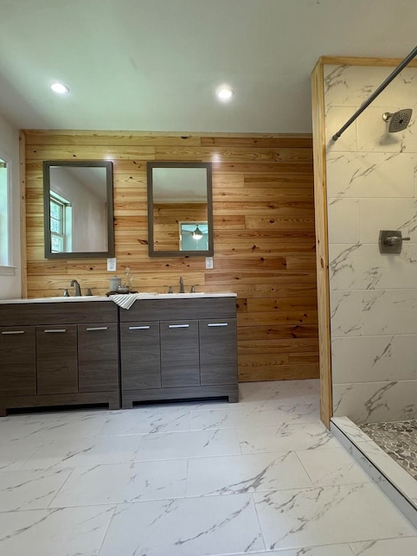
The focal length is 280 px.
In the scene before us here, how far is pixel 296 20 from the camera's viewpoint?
1.59 m

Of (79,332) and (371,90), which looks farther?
(79,332)

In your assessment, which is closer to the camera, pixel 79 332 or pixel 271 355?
pixel 79 332

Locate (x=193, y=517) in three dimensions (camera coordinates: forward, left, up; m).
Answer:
(1.19, 0.06, -1.02)

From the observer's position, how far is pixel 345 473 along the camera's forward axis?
4.58 ft

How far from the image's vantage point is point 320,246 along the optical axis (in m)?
1.92

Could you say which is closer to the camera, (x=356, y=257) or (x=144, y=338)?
(x=356, y=257)

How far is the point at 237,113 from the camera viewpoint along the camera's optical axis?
99.1 inches

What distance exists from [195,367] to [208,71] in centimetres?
224

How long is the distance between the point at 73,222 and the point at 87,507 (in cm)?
233

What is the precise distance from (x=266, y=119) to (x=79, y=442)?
2.99 m

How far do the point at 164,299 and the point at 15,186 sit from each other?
5.85 ft

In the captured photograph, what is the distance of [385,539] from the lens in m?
1.03

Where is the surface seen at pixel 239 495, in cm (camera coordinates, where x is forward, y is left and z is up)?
(129, -15, -101)

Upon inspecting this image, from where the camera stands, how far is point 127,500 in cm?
131

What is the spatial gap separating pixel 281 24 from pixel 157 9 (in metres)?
0.71

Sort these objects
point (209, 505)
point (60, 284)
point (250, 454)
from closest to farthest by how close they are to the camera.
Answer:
1. point (209, 505)
2. point (250, 454)
3. point (60, 284)

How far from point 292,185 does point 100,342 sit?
7.78ft

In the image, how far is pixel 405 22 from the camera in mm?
1598

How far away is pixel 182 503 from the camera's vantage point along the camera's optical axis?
4.15ft

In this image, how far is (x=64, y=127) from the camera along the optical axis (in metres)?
2.76

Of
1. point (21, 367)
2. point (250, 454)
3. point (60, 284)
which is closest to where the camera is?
point (250, 454)

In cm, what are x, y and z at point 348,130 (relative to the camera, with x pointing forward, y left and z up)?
(185, -96, 101)
